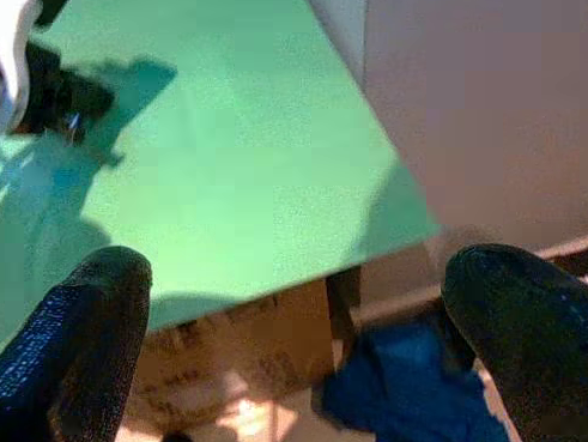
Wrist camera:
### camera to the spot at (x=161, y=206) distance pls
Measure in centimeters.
31.4cm

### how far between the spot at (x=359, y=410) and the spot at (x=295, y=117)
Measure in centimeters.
54.5cm

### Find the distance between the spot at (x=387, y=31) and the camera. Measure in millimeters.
330mm

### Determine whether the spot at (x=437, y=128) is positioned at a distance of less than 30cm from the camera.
no

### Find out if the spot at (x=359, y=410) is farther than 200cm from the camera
no

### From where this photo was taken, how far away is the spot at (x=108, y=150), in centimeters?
34.3cm

